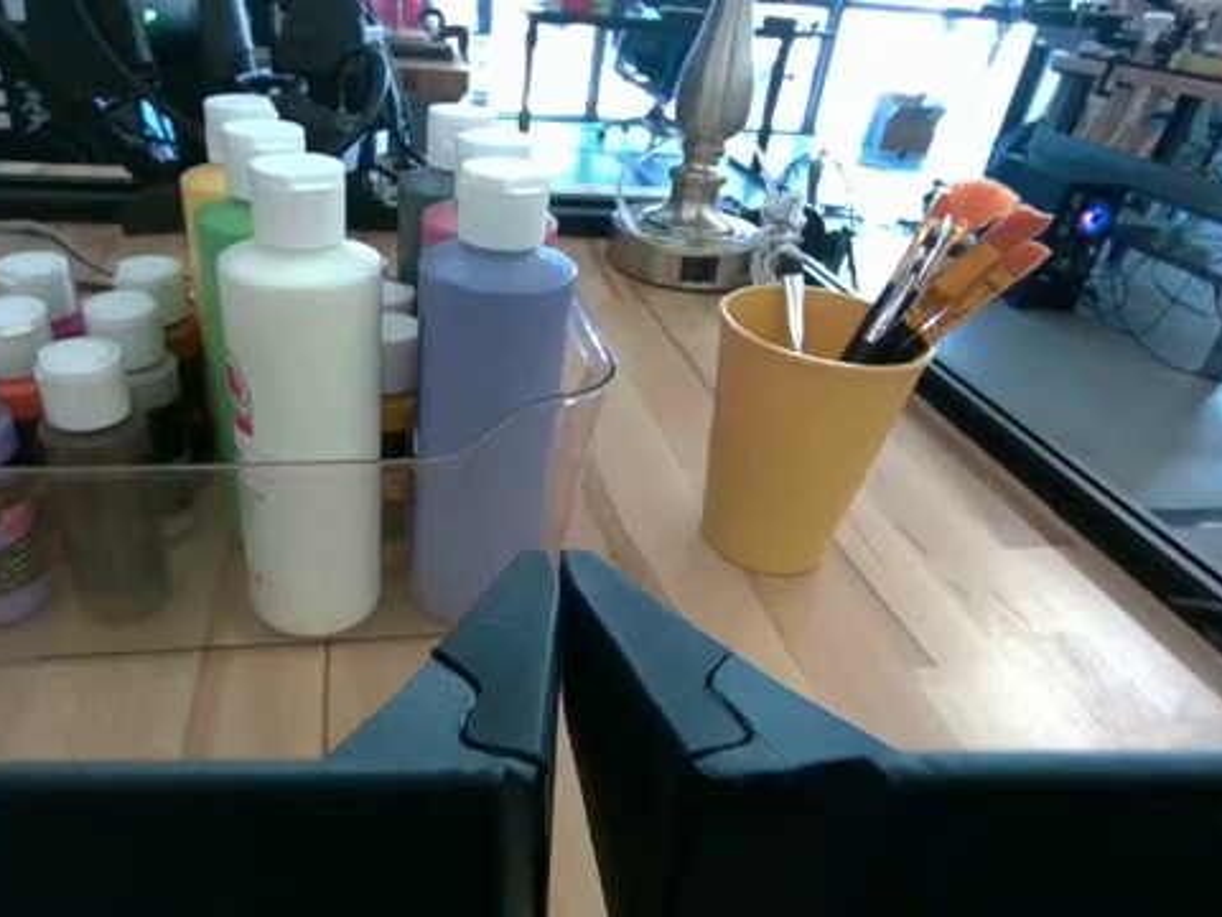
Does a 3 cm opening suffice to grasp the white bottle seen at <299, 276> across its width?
nope

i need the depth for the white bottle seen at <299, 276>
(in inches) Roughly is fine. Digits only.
9

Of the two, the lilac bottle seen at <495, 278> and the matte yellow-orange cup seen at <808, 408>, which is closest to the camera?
lilac bottle

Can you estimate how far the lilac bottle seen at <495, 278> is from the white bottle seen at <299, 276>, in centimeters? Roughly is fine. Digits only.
6

